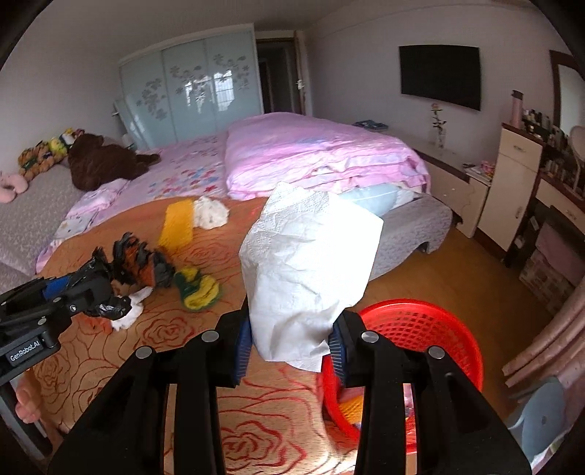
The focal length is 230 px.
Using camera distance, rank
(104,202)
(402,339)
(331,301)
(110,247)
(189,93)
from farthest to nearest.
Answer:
(189,93), (104,202), (110,247), (402,339), (331,301)

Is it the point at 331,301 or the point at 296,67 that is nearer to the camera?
the point at 331,301

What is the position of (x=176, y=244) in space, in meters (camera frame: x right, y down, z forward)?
(-0.175, 0.006, 0.316)

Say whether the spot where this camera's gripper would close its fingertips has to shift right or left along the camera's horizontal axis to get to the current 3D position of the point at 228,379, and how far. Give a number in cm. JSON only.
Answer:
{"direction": "left", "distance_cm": 2.2}

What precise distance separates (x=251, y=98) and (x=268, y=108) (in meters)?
1.036

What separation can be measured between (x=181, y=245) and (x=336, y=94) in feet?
11.554

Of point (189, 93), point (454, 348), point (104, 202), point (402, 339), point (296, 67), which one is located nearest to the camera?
point (454, 348)

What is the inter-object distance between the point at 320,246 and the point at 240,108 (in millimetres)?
3738

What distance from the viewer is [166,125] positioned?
2.848 metres

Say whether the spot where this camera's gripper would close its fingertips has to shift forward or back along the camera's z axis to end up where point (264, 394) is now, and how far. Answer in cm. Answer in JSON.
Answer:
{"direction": "forward", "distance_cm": 3.0}

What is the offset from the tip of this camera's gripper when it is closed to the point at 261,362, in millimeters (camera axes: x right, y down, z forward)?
(-27, 75, 55)

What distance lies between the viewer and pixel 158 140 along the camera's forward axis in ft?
9.640

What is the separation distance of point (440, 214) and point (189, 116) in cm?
355.9

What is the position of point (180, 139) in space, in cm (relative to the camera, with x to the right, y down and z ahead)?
(-177.1, -163.0, 305.0)

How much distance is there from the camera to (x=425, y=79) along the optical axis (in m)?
1.306

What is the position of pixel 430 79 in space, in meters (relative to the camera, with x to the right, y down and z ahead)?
(1.188, -1.361, 1.252)

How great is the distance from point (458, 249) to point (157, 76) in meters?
4.206

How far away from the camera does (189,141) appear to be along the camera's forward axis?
2.052m

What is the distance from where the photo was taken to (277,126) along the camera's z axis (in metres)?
1.219

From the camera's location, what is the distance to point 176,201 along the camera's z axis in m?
0.503

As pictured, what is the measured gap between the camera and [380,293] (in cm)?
93.5

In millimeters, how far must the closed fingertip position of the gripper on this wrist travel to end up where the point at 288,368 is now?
91

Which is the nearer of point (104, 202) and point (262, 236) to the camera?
point (262, 236)

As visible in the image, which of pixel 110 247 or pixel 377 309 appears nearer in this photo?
pixel 377 309

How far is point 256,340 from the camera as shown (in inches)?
3.66

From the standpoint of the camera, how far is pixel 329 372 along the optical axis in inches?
8.44

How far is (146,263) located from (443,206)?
1.162 m
